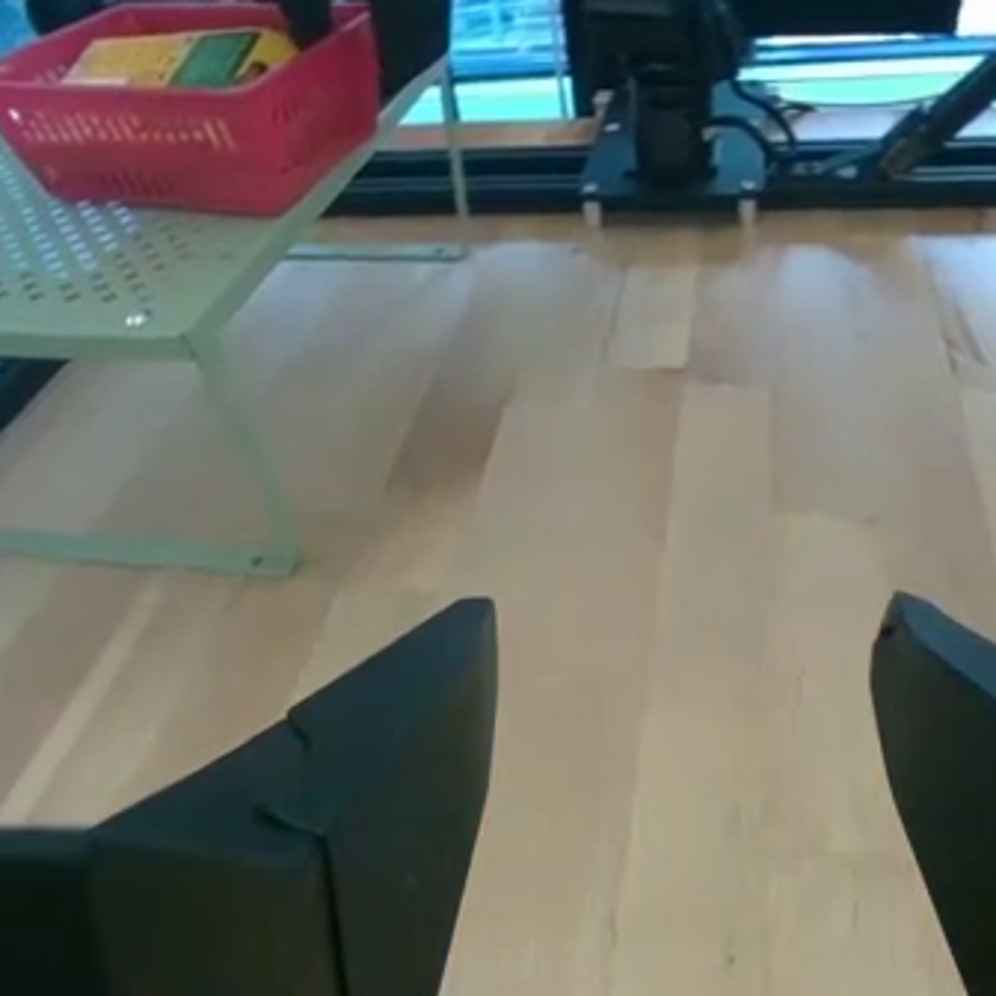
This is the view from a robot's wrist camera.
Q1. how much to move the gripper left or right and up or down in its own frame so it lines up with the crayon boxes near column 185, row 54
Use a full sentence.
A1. The alignment correction needed for the crayon boxes near column 185, row 54 in the gripper frame is 18.3 cm to the left and 8.6 cm up.

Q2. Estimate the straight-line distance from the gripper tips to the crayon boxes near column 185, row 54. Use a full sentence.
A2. Measured at the fingertips, my distance to the crayon boxes near column 185, row 54 is 39.6 cm.

